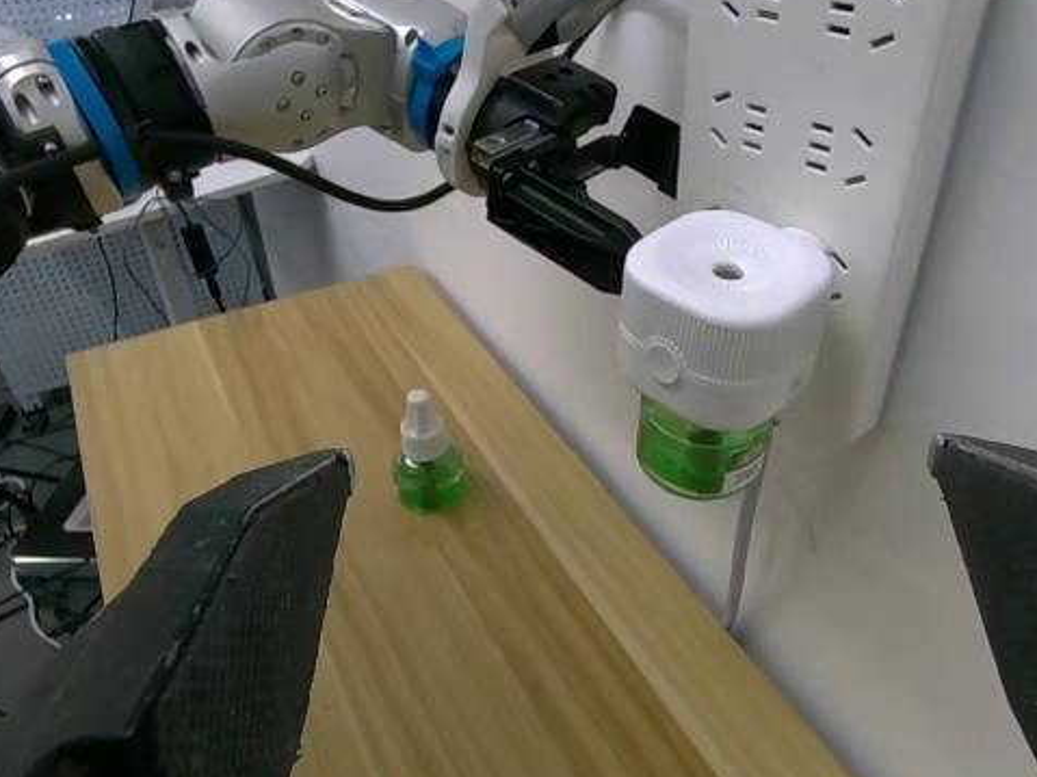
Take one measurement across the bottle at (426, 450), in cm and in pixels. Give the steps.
Physical size ≈ 3.5 cm
Endpoints: (396, 457), (451, 446)
Apparent size = √((451 − 396)² + (457 − 446)²) = 56 px
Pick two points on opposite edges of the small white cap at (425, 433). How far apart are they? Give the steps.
Physical size ≈ 4.3 cm
Endpoints: (425, 392), (425, 462)
Apparent size = 462 − 392 = 70 px
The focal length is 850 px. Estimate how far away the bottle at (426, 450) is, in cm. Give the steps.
Depth = focal length × physical size / apparent size = 850 × 3.5 / 56 = 53.1 cm
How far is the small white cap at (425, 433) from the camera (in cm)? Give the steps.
Depth = focal length × physical size / apparent size = 850 × 4.3 / 70 = 52.2 cm
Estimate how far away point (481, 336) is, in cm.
67.2
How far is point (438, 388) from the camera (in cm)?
61.3
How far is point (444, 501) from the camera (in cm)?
51.8
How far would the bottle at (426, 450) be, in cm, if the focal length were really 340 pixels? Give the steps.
Depth = focal length × physical size / apparent size = 340 × 3.5 / 56 = 21.2 cm
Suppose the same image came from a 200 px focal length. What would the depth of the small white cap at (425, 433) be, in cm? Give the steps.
Depth = focal length × physical size / apparent size = 200 × 4.3 / 70 = 12.3 cm
